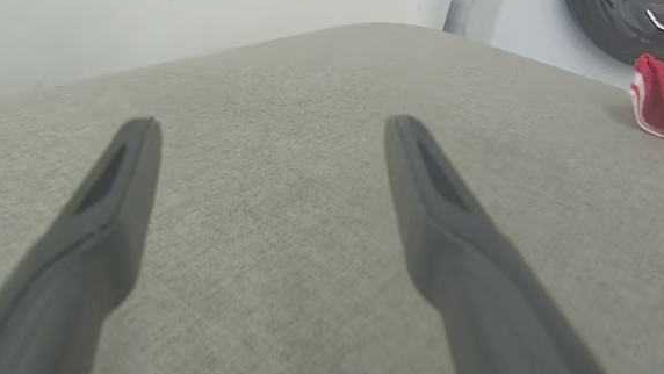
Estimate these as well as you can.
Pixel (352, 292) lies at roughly 18.5 cm from the camera.
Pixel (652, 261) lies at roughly 24.3 cm from the camera.
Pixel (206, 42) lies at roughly 60.9 cm from the camera.
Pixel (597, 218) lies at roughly 26.6 cm from the camera.
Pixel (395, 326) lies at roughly 17.6 cm from the camera.
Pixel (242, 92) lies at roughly 31.6 cm from the camera.
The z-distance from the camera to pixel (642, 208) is 28.7 cm.
